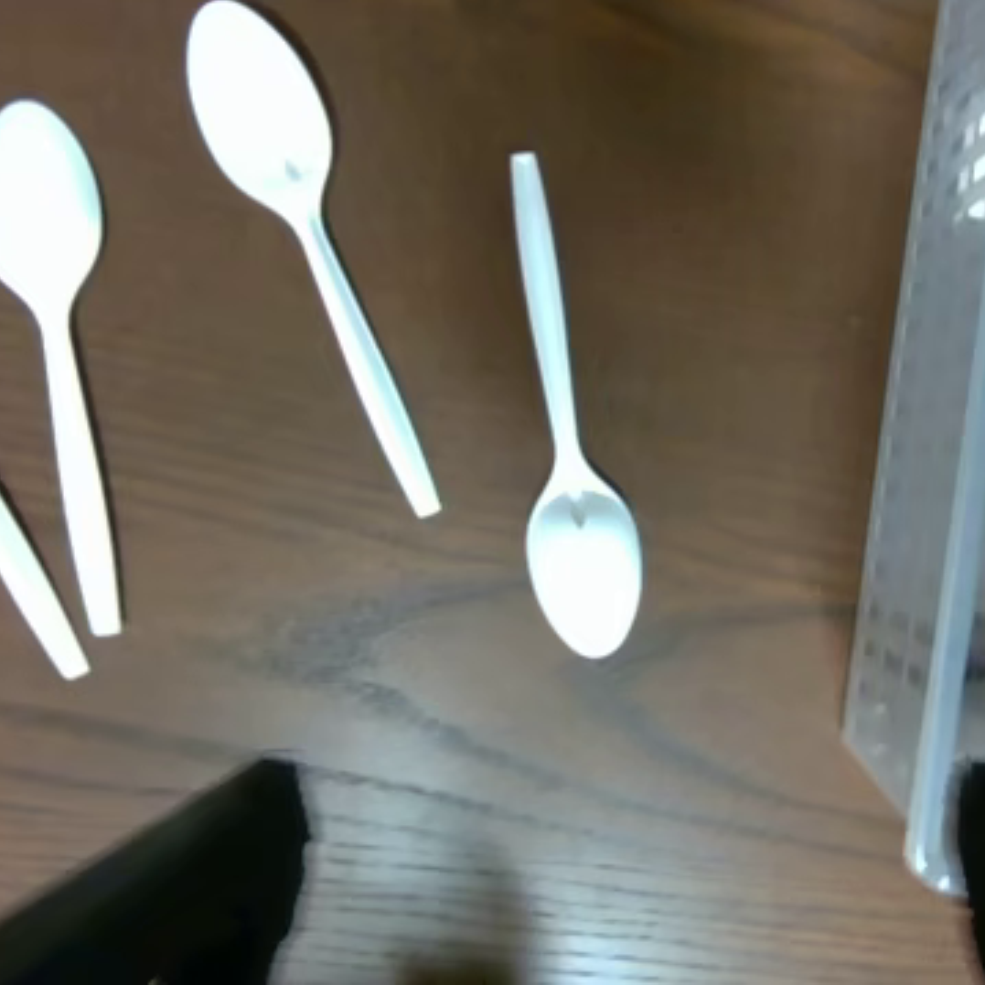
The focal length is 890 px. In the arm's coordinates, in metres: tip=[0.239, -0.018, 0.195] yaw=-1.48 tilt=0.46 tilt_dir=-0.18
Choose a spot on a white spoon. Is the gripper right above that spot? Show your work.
White spoon: at (588, 572)
Going straight down, the gripper lands at: (537, 584)
Error right in the picture ~ 0.017 m
Error up in the picture ~ 0.004 m
Picture right, in the arm's axes = (cos(yaw), sin(yaw)) = (cos(-1.48), sin(-1.48)) = (0.091, -0.996)
Picture up, in the arm's axes = (-sin(yaw), cos(yaw)) = (0.996, 0.091)
Move = error right * picture right + error up * picture up = 0.017 * (0.091, -0.996) + 0.004 * (0.996, 0.091) = (0.006, -0.017) m
New position = tip + move = (0.239, -0.018) + (0.006, -0.017) = (0.245, -0.035) m
Distance to move = sqrt(0.006**2 + (-0.017)**2) = 0.018 m
Lined up (within 0.02 m)? 0.018 < 0.02, so yes
